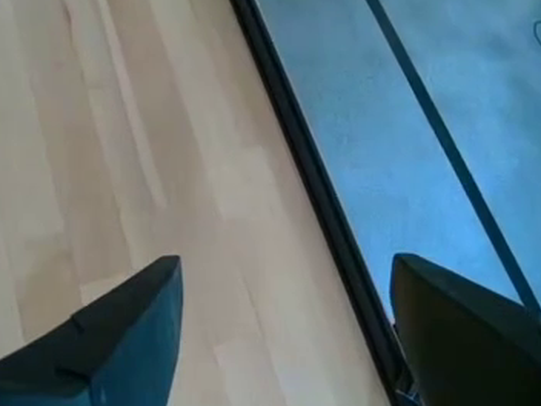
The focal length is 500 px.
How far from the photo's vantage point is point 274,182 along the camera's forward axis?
511 millimetres

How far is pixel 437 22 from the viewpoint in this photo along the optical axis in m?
2.214

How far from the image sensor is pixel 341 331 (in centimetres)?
47.6

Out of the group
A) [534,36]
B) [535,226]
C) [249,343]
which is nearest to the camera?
[249,343]

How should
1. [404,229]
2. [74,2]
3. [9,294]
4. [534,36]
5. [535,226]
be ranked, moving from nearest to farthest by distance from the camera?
[9,294] < [74,2] < [404,229] < [535,226] < [534,36]

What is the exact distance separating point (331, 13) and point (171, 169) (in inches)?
66.49

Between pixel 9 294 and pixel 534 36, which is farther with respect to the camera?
pixel 534 36

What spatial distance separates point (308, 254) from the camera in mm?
494

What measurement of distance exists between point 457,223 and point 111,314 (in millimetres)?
1841

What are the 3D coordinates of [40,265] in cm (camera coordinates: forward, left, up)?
(39.0, 18.7, -5.0)

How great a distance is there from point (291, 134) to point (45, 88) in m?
0.251

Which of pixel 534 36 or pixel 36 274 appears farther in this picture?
pixel 534 36

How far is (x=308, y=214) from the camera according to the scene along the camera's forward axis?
0.512 metres

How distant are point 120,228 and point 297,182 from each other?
0.621 feet

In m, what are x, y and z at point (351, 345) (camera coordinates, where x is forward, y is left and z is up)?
(0.474, -0.074, -0.133)

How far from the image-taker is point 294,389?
0.436 m

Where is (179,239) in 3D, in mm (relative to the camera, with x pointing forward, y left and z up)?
(446, 83, -32)

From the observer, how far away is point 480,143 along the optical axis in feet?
6.581

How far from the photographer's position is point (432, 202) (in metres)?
1.781

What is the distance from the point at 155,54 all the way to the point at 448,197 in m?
1.511

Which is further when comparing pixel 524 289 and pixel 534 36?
pixel 534 36

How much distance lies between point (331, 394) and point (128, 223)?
23.5 cm

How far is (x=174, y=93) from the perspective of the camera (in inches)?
19.90
